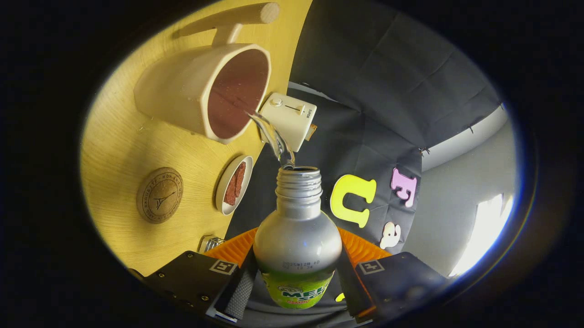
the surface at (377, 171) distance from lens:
89.8cm.
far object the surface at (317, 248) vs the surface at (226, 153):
The surface at (226, 153).
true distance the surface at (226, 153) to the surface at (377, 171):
91.6cm.
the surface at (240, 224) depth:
61.2cm.
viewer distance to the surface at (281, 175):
9.2cm.
